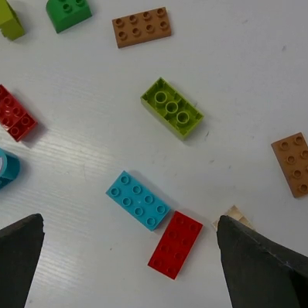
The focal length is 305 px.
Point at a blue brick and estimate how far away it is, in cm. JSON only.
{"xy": [137, 200], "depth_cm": 31.5}
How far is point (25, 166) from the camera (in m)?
0.346
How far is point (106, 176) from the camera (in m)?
0.339
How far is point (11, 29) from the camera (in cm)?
34.6
